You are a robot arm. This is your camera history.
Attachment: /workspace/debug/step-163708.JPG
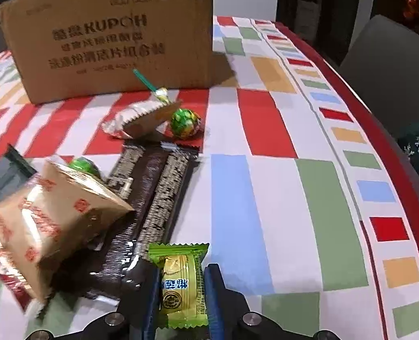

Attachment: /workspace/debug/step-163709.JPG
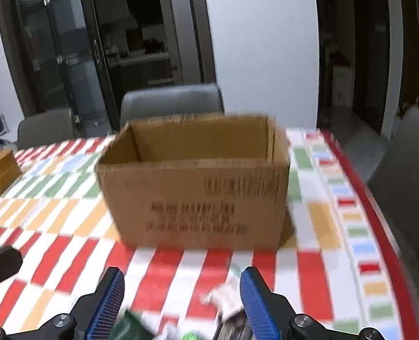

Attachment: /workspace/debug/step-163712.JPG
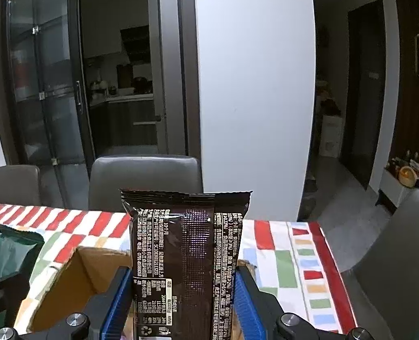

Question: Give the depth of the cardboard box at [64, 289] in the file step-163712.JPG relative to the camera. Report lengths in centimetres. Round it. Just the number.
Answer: 25

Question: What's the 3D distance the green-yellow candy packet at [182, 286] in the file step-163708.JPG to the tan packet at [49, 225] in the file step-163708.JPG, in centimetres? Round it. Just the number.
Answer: 7

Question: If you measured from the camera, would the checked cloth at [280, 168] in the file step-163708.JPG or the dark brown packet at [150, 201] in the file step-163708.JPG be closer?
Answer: dark brown packet

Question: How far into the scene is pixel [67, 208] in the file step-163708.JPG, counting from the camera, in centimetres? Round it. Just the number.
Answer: 11

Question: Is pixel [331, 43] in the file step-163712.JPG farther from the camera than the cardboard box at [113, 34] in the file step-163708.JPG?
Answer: Yep.

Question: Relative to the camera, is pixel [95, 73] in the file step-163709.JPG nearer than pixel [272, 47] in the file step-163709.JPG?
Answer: Nope.

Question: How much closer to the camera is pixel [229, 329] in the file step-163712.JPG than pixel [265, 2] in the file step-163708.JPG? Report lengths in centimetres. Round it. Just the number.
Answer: 104

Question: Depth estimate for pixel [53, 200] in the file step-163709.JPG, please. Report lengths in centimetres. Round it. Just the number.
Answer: 50

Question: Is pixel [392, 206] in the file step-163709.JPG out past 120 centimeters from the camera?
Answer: Nope.

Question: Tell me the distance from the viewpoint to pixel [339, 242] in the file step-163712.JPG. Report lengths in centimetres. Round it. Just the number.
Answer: 161

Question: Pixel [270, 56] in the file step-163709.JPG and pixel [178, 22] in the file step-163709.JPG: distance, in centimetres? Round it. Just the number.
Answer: 63

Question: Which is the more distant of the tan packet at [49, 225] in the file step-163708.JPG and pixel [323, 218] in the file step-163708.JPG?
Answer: pixel [323, 218] in the file step-163708.JPG

